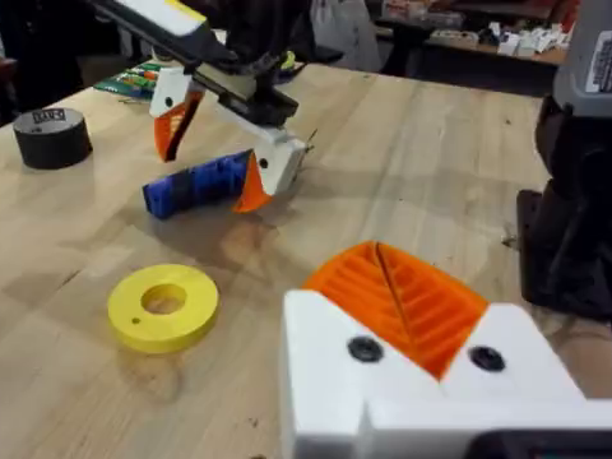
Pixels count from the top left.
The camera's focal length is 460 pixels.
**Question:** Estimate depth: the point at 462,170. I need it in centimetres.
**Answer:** 63.6 centimetres.

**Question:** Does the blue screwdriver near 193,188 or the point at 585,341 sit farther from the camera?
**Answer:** The blue screwdriver near 193,188.

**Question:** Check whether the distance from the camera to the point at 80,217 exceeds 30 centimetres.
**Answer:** Yes.

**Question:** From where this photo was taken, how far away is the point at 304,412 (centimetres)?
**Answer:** 9.6 centimetres.

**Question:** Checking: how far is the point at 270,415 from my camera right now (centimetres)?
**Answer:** 31.6 centimetres.

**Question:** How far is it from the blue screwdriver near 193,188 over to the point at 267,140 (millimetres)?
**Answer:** 113 millimetres.

